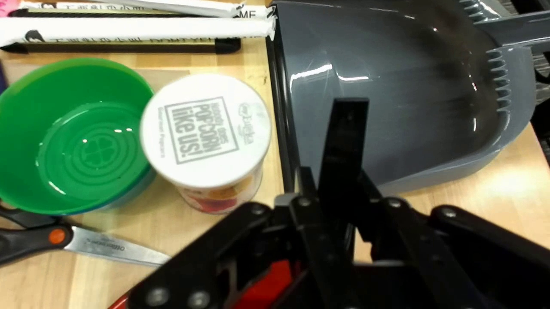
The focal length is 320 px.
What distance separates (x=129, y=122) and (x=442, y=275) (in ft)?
0.862

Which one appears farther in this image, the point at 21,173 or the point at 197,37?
the point at 197,37

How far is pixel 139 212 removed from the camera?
10.26 inches

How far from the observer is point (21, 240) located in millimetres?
230

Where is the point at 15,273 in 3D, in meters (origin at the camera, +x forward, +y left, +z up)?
(0.235, 0.194, -0.089)

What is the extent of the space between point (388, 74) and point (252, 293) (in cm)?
24.2

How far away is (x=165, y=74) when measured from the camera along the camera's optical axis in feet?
0.998

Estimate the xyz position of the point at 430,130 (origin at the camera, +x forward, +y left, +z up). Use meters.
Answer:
(0.300, -0.148, 0.023)

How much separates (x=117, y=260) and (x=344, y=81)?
25.3 cm

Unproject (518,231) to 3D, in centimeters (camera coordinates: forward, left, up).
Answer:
(27.6, -21.3, -6.7)

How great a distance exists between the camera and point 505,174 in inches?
11.67

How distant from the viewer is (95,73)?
0.818ft

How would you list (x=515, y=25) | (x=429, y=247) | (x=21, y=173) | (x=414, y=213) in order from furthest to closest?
(x=515, y=25) → (x=21, y=173) → (x=414, y=213) → (x=429, y=247)

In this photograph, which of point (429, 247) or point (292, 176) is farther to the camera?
point (292, 176)

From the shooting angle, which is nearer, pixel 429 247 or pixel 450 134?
pixel 429 247

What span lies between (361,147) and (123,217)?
8.15 inches

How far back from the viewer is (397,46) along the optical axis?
33.5 cm

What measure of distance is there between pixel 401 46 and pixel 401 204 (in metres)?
0.261

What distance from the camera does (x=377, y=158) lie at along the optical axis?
11.10 inches

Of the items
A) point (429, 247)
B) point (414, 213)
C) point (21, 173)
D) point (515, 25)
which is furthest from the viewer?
point (515, 25)

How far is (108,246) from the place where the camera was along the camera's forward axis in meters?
0.241

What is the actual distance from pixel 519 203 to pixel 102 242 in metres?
0.357

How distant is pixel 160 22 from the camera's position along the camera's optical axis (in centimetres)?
29.1
